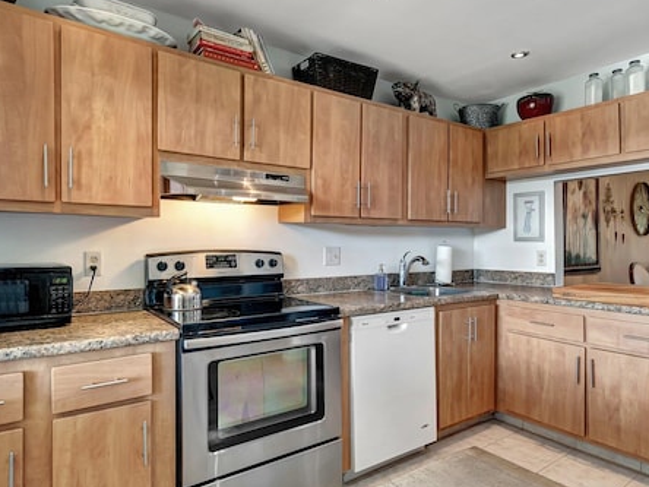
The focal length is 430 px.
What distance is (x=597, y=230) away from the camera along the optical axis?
344 cm

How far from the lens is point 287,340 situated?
199 centimetres

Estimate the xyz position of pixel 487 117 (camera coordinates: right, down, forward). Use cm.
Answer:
(134, -103, 346)

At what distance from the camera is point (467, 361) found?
284 centimetres

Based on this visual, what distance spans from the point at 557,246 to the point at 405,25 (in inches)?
80.4

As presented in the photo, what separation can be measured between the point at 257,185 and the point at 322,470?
1.47 metres

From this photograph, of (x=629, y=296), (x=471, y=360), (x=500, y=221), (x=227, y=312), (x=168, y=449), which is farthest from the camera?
(x=500, y=221)

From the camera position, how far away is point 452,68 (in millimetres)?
2975

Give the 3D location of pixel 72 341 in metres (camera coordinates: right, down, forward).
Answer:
(-0.90, 0.35, 1.54)

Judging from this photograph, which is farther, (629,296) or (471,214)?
(471,214)

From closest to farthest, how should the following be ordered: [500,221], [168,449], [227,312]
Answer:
[168,449]
[227,312]
[500,221]

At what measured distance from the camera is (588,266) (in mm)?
3420

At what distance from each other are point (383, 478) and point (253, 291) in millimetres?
1283

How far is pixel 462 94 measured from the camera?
3.53 m

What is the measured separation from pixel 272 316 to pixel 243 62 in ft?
4.39

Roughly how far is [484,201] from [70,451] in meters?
3.11

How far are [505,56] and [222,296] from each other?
2.37m

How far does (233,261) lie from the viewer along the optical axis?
246cm

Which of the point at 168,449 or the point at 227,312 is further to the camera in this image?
the point at 227,312

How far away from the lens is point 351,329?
7.47ft

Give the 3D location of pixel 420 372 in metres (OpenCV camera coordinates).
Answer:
(0.58, 0.77, 2.55)

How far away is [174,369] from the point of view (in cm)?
174

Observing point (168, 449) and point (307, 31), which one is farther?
point (307, 31)
